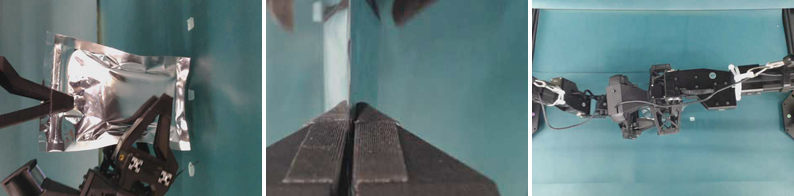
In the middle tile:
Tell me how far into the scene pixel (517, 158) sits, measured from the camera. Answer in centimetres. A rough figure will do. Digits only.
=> 37
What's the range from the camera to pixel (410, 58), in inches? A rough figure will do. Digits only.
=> 13
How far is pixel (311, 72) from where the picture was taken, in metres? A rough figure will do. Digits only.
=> 0.32
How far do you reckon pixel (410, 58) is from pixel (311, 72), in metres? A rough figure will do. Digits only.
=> 0.06
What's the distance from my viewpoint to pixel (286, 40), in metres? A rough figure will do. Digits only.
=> 0.31
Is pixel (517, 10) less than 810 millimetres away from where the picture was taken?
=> Yep.
